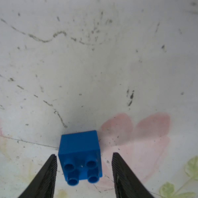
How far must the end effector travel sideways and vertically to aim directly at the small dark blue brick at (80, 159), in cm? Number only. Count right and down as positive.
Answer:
(-0.3, -0.8)
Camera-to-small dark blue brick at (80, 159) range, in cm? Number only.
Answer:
8.7
